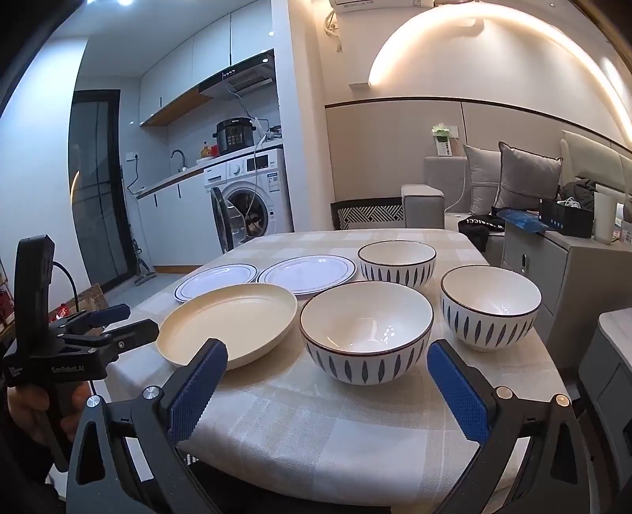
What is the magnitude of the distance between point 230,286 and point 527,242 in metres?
0.793

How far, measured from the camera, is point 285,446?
0.485 feet

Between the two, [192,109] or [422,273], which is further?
[192,109]

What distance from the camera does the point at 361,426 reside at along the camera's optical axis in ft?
0.528

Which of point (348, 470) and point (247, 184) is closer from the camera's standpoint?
point (348, 470)

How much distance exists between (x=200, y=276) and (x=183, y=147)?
242.4cm

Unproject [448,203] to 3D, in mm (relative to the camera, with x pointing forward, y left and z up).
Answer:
(1451, -816, 485)

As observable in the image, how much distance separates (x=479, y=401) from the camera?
0.061 meters

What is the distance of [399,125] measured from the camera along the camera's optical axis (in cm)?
145.3

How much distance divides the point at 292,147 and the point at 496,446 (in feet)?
4.752

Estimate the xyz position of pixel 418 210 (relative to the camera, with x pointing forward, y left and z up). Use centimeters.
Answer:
(95.9, -38.6, 27.6)

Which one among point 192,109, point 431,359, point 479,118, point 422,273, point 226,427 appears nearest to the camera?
point 431,359

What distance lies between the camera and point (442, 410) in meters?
0.159

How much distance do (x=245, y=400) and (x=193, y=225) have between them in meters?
1.922

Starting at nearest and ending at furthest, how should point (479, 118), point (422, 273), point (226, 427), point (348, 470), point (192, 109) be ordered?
point (348, 470), point (226, 427), point (422, 273), point (479, 118), point (192, 109)

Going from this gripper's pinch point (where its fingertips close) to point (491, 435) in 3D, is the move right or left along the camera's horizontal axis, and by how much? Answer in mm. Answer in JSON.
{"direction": "right", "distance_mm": 44}

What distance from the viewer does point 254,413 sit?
17.9cm

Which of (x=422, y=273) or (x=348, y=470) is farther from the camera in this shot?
(x=422, y=273)

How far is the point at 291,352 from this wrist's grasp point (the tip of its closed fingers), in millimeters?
142

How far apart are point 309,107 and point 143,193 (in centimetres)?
183.6

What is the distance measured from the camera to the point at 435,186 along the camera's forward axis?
1.467 meters

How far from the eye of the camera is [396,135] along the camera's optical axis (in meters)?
1.489

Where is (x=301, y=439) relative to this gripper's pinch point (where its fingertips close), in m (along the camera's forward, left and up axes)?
(0.025, 0.022, -0.088)

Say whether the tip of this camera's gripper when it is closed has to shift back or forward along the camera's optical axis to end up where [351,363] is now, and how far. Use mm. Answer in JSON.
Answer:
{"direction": "forward", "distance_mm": 28}

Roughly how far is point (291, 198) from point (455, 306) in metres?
1.311

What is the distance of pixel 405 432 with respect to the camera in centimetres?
14.8

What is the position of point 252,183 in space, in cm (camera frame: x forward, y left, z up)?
(134.2, 45.7, 55.4)
